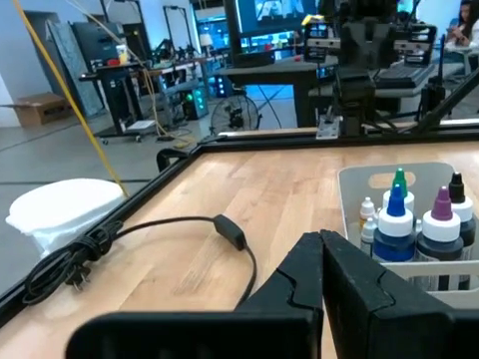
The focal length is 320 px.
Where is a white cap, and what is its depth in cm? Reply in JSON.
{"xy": [440, 230], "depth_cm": 24.6}
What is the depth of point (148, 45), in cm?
412.2
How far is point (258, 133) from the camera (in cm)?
86.1
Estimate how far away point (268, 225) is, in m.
0.462
